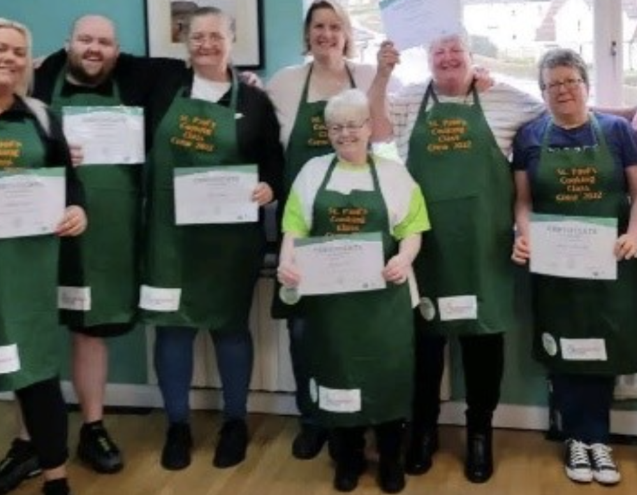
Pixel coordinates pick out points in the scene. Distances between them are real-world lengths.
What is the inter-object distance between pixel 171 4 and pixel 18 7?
0.58 metres

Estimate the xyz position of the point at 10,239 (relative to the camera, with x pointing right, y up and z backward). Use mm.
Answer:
(-771, 21, -2858)

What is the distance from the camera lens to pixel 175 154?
10.9 feet

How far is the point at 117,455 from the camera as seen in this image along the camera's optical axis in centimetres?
351

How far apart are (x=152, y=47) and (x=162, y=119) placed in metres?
0.66

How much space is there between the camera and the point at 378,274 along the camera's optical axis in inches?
120

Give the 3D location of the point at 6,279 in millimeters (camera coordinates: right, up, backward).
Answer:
(-780, -81, -2850)

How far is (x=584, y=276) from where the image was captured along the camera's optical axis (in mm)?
3114

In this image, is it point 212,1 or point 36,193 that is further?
point 212,1

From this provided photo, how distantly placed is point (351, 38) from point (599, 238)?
945 mm

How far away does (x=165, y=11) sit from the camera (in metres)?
3.88

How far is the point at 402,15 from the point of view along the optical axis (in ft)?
10.1

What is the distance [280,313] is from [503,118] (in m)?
0.90

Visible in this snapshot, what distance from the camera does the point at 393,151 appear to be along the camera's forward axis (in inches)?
141

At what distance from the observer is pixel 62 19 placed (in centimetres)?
399

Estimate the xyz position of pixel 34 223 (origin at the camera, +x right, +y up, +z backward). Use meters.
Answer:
(-0.72, 0.06, -2.89)

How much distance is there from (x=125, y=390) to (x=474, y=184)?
1650mm

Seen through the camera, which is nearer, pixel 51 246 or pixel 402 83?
pixel 51 246

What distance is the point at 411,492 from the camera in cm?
323

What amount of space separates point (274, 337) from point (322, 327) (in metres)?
0.80

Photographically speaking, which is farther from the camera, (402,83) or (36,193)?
(402,83)
